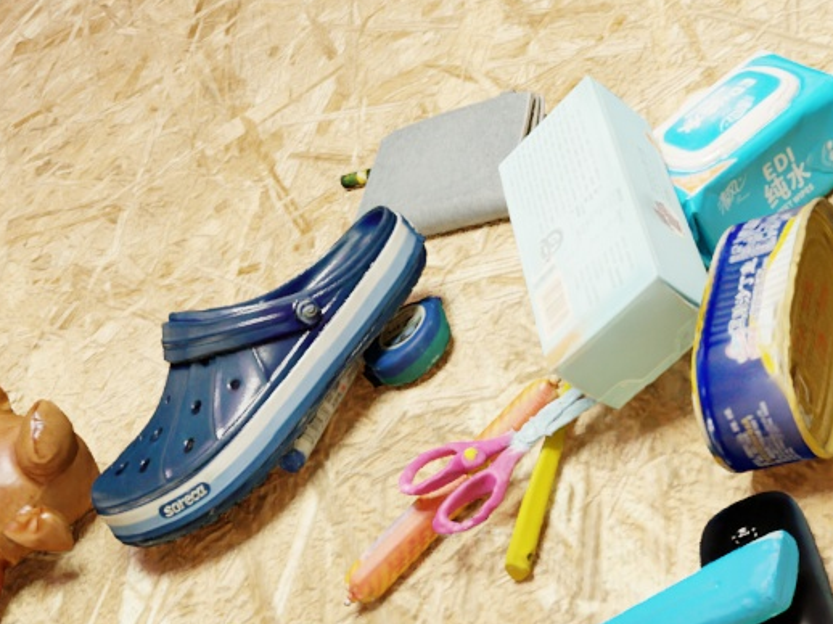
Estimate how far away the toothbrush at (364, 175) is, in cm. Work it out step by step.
Edge pixels: (344, 189), (538, 102)
True size across the view ≈ 15.1 cm
Apparent size = √((538 - 344)² + (189 - 102)²) = 213 px
Focal length ≈ 1480 px
Depth = focal length × true size / apparent size = 1480 × 15.1 / 213 = 104.9 cm
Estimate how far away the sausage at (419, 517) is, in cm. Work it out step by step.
Edge pixels: (560, 383), (349, 600)
True size across the view ≈ 15.5 cm
Apparent size = √((560 - 349)² + (600 - 383)²) = 303 px
Depth = focal length × true size / apparent size = 1480 × 15.5 / 303 = 75.7 cm
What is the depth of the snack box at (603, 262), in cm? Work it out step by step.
Edge pixels: (546, 115), (656, 380)
True size across the view ≈ 14.7 cm
Apparent size = √((656 - 546)² + (380 - 115)²) = 287 px
Depth = focal length × true size / apparent size = 1480 × 14.7 / 287 = 75.8 cm
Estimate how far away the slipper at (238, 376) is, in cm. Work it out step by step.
Edge pixels: (94, 509), (419, 234)
True size across the view ≈ 24.6 cm
Apparent size = √((419 - 94)² + (509 - 234)²) = 426 px
Depth = focal length × true size / apparent size = 1480 × 24.6 / 426 = 85.5 cm
